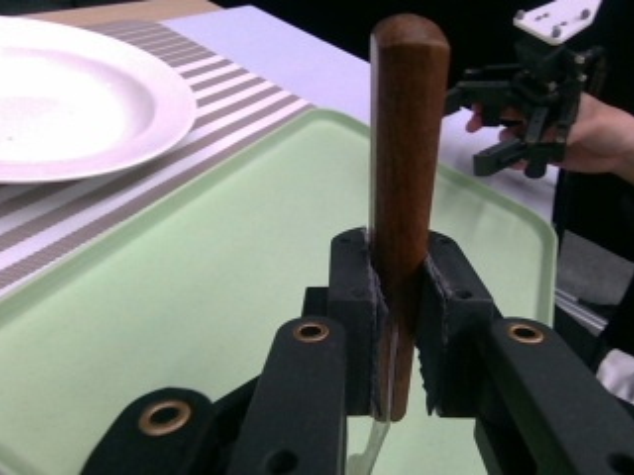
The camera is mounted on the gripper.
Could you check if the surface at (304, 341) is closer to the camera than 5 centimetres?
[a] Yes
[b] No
b
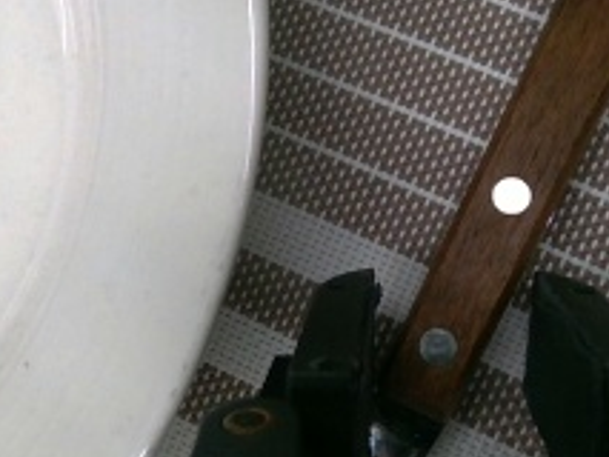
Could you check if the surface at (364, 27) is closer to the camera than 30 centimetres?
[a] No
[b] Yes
b
